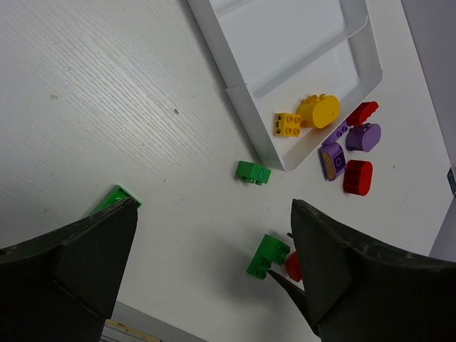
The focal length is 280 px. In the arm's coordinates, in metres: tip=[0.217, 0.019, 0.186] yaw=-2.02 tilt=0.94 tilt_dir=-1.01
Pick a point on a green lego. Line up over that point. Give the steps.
Green lego: at (252, 172)
Going straight down, the gripper lands at: (119, 171)
Gap right in the image ~ 0.154 m
Gap up in the image ~ -0.008 m
Image right, in the arm's axes = (cos(yaw), sin(yaw)) = (cos(-2.02), sin(-2.02)) = (-0.434, -0.901)
Image up, in the arm's axes = (-sin(yaw), cos(yaw)) = (0.901, -0.434)
Move = gap right * image right + gap up * image up = 0.154 * (-0.434, -0.901) + (-0.008) * (0.901, -0.434) = (-0.074, -0.135) m
Target = tip + move = (0.217, 0.019) + (-0.074, -0.135) = (0.143, -0.116) m
Length of the move = sqrt((-0.074)**2 + (-0.135)**2) = 0.154 m
Lined up before moving (within 0.02 m)? 0.154 >= 0.02, so no
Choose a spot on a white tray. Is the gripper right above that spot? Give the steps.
White tray: at (282, 51)
Going straight down, the gripper lands at: (119, 171)
Gap right in the image ~ 0.223 m
Gap up in the image ~ 0.155 m
Image right, in the arm's axes = (cos(yaw), sin(yaw)) = (cos(-2.02), sin(-2.02)) = (-0.434, -0.901)
Image up, in the arm's axes = (-sin(yaw), cos(yaw)) = (0.901, -0.434)
Move = gap right * image right + gap up * image up = 0.223 * (-0.434, -0.901) + 0.155 * (0.901, -0.434) = (0.043, -0.268) m
Target = tip + move = (0.217, 0.019) + (0.043, -0.268) = (0.260, -0.249) m
Length of the move = sqrt(0.043**2 + (-0.268)**2) = 0.271 m
Lined up (within 0.02 m)? 0.271 >= 0.02, so no
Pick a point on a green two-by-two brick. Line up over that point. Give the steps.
Green two-by-two brick: at (273, 251)
Going straight down, the gripper lands at: (119, 171)
Gap right in the image ~ 0.201 m
Gap up in the image ~ -0.125 m
Image right, in the arm's axes = (cos(yaw), sin(yaw)) = (cos(-2.02), sin(-2.02)) = (-0.434, -0.901)
Image up, in the arm's axes = (-sin(yaw), cos(yaw)) = (0.901, -0.434)
Move = gap right * image right + gap up * image up = 0.201 * (-0.434, -0.901) + (-0.125) * (0.901, -0.434) = (-0.200, -0.127) m
Target = tip + move = (0.217, 0.019) + (-0.200, -0.127) = (0.017, -0.108) m
Length of the move = sqrt((-0.200)**2 + (-0.127)**2) = 0.237 m
Lined up before moving (within 0.02 m)? 0.237 >= 0.02, so no
